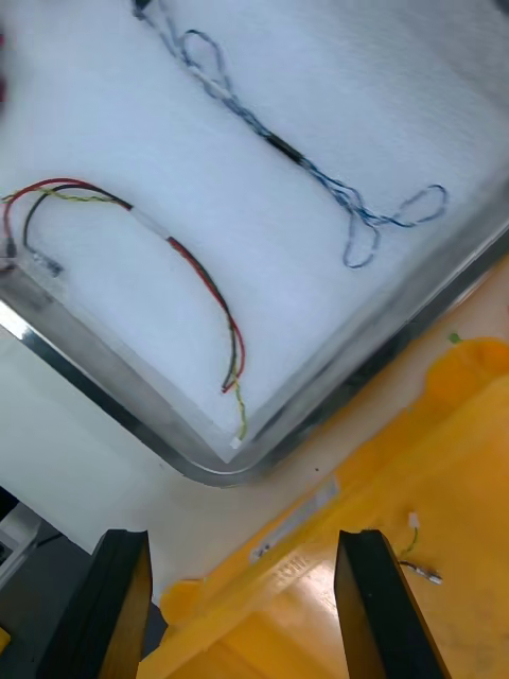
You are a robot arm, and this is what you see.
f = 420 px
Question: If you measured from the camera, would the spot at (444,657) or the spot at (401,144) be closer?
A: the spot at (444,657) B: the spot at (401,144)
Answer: B

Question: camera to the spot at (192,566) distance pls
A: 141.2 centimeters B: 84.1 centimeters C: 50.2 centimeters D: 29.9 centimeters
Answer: D

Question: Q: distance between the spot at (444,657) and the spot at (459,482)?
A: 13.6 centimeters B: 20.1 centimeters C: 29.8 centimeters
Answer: A

